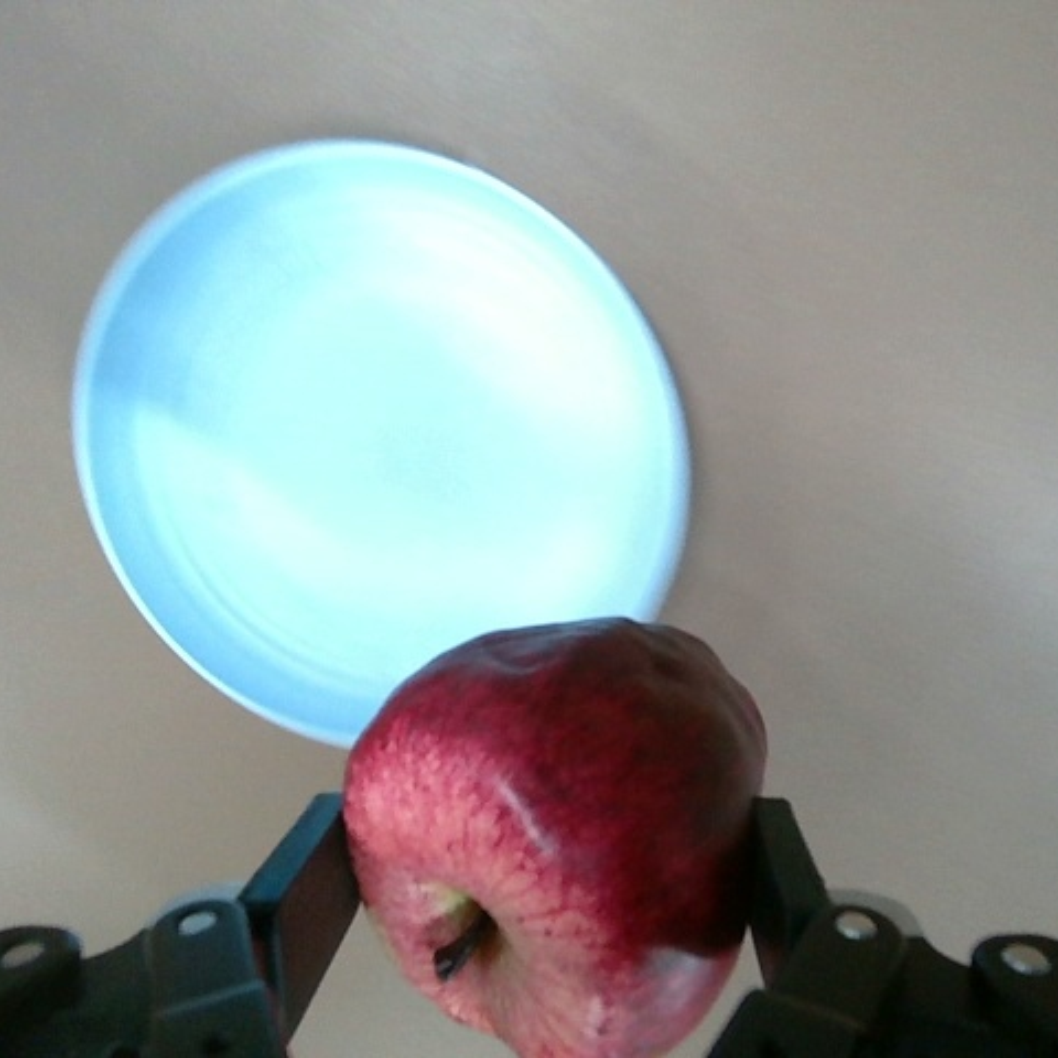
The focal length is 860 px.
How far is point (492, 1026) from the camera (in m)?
0.14
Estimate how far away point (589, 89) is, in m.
0.26
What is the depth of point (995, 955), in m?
0.10
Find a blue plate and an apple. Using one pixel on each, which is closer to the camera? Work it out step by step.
Blue plate: pixel (380, 428), depth ≈ 29.2 cm
Apple: pixel (549, 787), depth ≈ 13.0 cm
Compare the depths: 13.0 < 29.2
Closer: apple
